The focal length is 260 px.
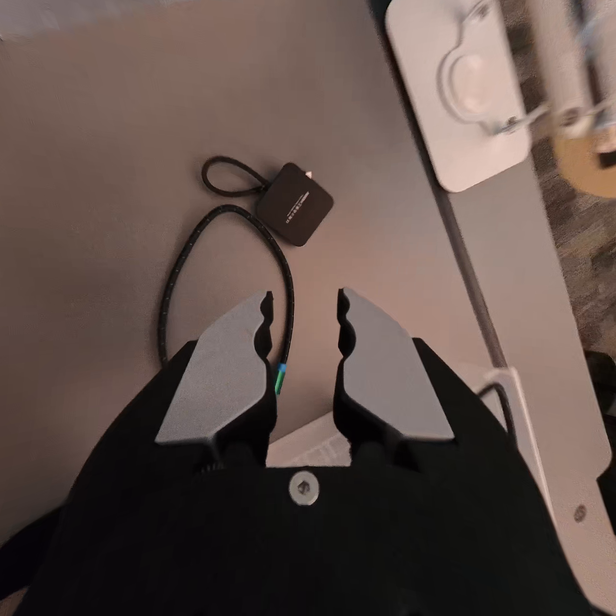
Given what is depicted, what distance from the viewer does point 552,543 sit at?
4.6 cm

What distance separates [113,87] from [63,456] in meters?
0.329

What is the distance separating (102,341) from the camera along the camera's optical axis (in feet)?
0.773

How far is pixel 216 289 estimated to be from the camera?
261 millimetres

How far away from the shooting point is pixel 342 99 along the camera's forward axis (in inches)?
11.18

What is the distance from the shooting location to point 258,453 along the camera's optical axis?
0.871ft

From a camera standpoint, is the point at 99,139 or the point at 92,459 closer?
the point at 92,459

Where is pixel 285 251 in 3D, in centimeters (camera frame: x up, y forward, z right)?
(6.1, 27.8, -2.4)

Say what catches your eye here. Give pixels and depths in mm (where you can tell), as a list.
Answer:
- small black switch box (295,208): 259 mm
- grey table (100,133): 225 mm
- black braided HDMI cable (181,260)

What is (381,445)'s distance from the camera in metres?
0.065

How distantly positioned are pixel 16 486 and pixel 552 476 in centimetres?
69.2

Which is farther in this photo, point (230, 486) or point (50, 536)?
point (50, 536)

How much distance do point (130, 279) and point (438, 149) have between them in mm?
375

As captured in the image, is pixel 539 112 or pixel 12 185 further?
pixel 539 112

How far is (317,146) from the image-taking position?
0.280m

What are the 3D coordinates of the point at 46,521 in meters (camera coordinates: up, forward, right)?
(-0.183, 0.222, -0.225)

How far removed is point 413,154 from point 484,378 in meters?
0.265

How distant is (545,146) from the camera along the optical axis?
1.353 meters
